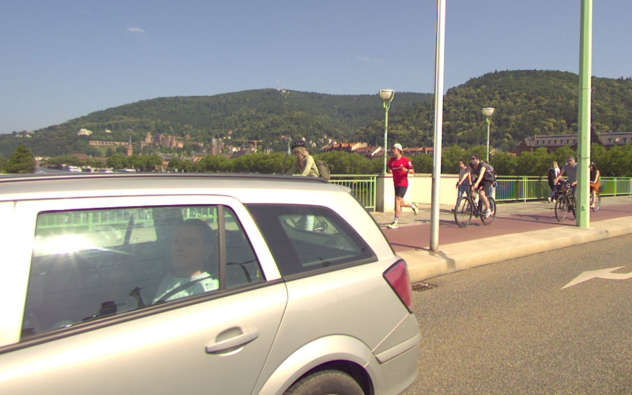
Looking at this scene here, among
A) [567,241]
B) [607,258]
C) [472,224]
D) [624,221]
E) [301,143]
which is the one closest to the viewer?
[301,143]

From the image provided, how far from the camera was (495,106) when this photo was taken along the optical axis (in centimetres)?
1606

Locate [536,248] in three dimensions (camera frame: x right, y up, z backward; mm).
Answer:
(4264, -941, -8472)

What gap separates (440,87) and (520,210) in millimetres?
8591

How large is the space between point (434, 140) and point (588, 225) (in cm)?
631

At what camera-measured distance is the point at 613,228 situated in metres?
10.8

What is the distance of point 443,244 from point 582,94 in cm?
631

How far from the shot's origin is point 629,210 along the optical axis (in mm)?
15024

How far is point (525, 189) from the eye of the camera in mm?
18123

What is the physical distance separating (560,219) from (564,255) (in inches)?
180

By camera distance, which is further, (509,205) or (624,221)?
(509,205)

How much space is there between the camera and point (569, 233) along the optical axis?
970 cm

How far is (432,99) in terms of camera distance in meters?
7.36

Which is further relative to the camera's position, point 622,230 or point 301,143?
point 622,230

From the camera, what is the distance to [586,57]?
35.5 ft

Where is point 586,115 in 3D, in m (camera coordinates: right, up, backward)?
(6.91, 1.98, -10.95)

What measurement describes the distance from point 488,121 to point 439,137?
995 centimetres

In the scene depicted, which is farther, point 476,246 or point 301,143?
point 476,246

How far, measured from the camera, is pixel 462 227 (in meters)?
10.1

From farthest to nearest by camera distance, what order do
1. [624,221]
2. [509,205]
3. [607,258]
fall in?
[509,205] → [624,221] → [607,258]

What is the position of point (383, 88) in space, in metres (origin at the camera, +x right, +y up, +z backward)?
(2.04, 3.03, -12.81)

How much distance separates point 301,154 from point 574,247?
5999 millimetres

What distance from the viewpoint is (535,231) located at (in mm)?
9842
